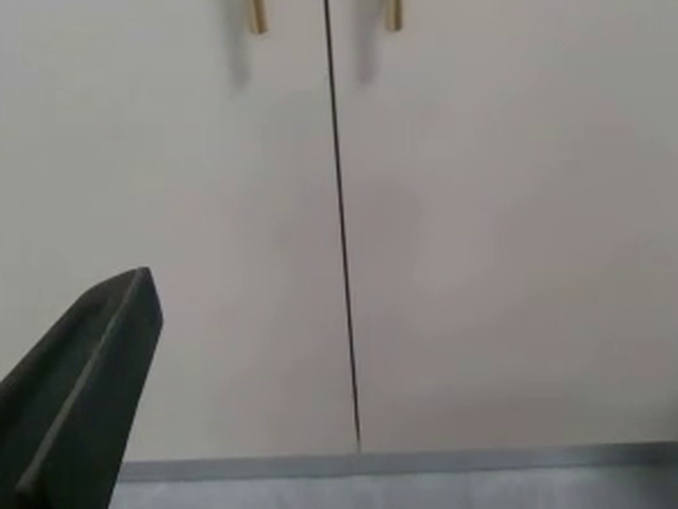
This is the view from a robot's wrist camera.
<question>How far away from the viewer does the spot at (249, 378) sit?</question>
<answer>about 65.1cm</answer>
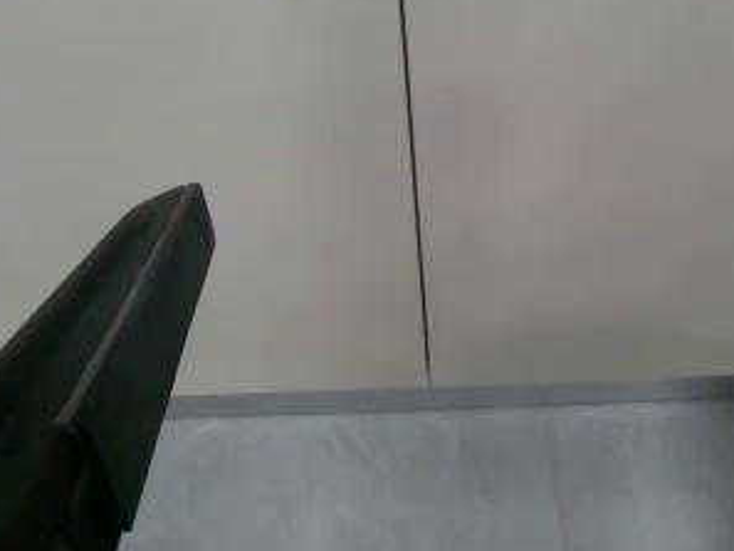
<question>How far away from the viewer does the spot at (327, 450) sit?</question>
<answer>about 81.7cm</answer>
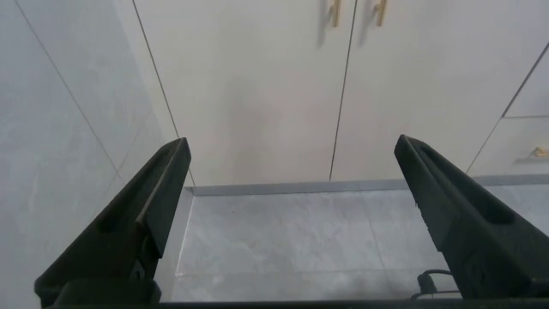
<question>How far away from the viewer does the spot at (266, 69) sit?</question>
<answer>about 57.4cm</answer>
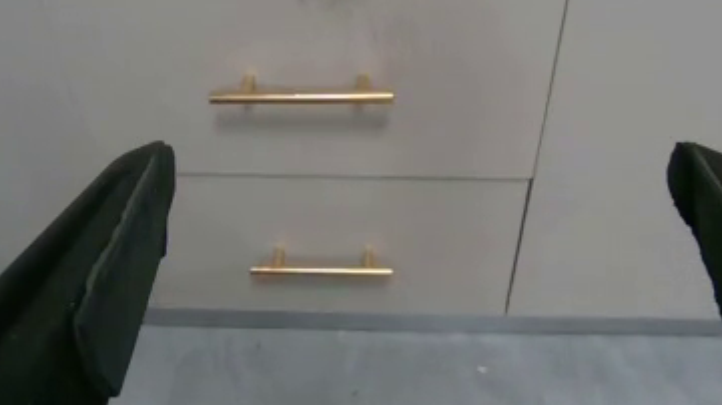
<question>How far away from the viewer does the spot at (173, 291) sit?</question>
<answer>about 81.3cm</answer>
